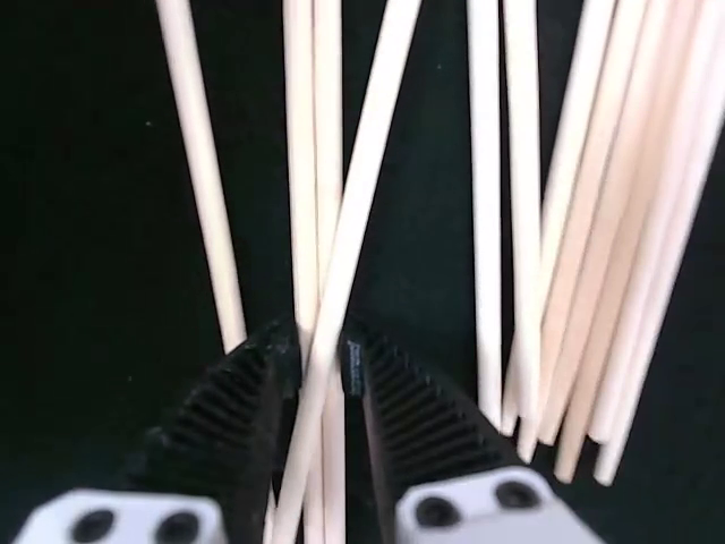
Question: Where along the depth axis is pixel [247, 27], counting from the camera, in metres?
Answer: 0.105

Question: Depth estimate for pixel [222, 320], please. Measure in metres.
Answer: 0.123

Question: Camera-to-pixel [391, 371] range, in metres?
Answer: 0.106

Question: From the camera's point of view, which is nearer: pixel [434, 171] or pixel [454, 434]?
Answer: pixel [454, 434]

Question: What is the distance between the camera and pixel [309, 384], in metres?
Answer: 0.122

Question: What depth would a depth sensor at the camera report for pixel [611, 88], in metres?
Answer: 0.111

